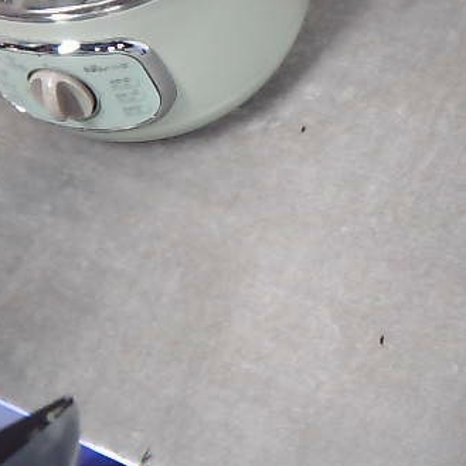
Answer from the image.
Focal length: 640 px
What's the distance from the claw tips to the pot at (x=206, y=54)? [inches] 12.0
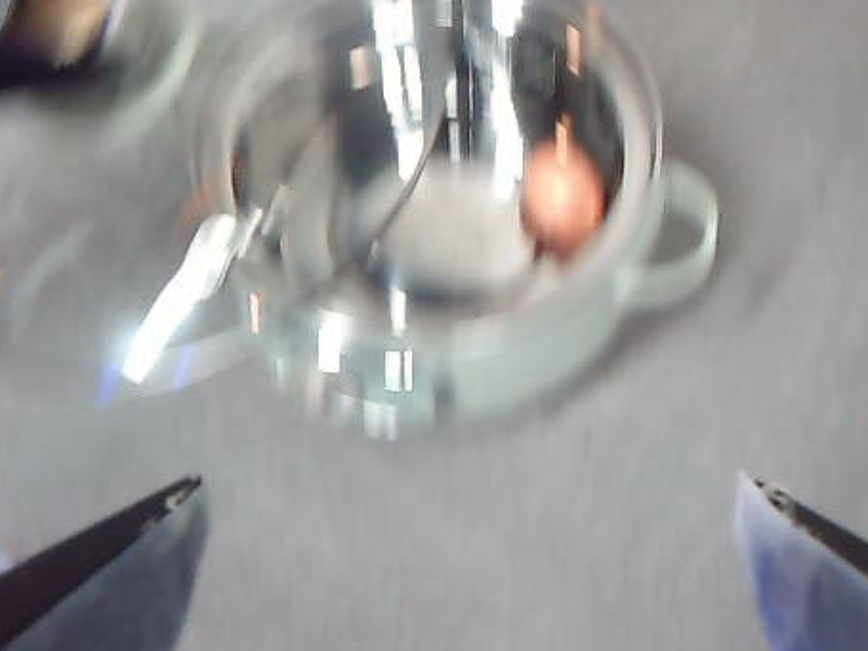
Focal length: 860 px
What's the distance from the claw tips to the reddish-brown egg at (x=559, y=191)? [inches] 14.7
